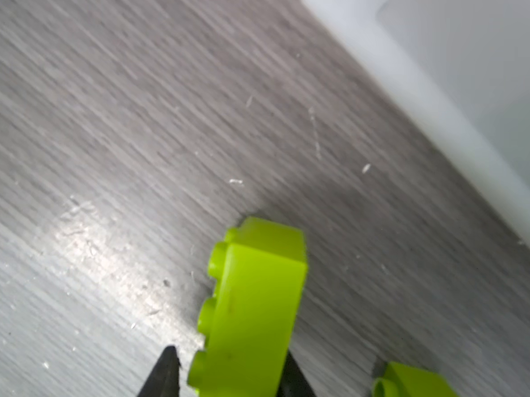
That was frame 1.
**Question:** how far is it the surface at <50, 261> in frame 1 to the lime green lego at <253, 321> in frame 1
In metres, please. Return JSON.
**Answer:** {"value_m": 0.080}

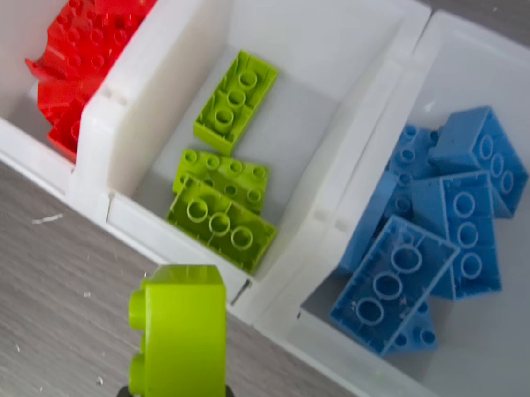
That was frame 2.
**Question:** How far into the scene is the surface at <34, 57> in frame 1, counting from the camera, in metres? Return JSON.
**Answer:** {"value_m": 0.090}

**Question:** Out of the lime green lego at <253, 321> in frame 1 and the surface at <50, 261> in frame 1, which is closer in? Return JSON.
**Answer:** {"value": "lime green lego at <253, 321> in frame 1"}

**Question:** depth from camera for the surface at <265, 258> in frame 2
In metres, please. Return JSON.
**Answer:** {"value_m": 0.199}

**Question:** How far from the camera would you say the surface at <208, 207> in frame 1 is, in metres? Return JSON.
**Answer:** {"value_m": 0.102}

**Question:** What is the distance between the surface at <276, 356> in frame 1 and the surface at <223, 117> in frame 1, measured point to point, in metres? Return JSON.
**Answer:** {"value_m": 0.067}

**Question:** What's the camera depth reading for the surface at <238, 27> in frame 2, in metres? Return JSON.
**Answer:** {"value_m": 0.245}

